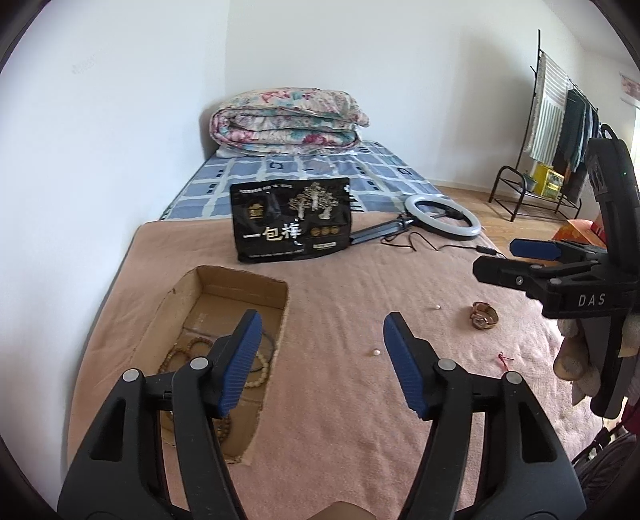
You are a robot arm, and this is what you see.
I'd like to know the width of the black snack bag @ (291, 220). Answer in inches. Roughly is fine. 6
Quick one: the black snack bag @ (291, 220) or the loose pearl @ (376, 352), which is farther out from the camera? black snack bag
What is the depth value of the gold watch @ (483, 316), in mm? 392
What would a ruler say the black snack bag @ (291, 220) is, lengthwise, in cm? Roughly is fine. 23
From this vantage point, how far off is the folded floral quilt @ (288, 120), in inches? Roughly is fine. 40
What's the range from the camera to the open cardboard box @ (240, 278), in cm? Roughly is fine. 37
